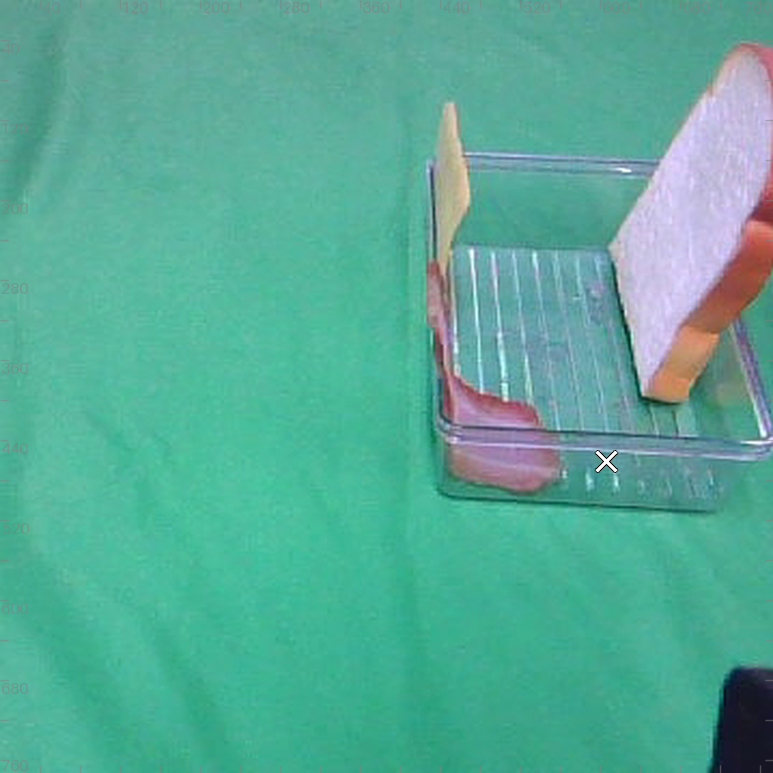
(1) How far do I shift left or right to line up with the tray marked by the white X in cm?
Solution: right: 13.9 cm
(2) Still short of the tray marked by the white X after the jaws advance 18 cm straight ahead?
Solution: yes
